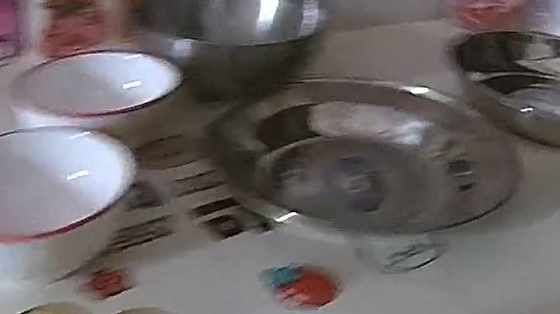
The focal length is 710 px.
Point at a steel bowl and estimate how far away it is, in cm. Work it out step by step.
Position in the image: (263, 52)
Opposite edges: (138, 41), (318, 41)
Size in pixels = 318 - 138 = 180 px
Real size ≈ 10.5 cm
Depth = focal length × real size / size in pixels = 710 × 10.5 / 180 = 41.4 cm
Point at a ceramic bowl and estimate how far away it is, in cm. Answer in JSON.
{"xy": [22, 206], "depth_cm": 29.5}
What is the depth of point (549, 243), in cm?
33.3
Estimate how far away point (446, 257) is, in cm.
31.7
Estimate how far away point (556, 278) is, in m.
0.310
